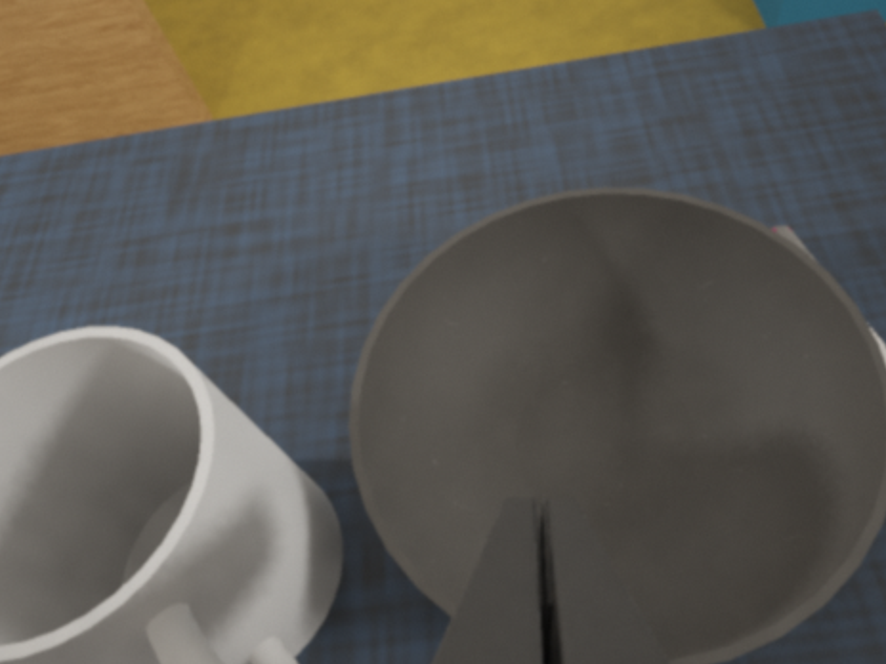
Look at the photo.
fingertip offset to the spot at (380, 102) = left 7.6 cm, then up 4.1 cm, then forward 27.4 cm
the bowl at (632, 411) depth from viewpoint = 24.8 cm
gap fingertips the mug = 16.7 cm
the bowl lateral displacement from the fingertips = right 3.9 cm
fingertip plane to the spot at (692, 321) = 12.9 cm
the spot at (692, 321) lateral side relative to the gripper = right
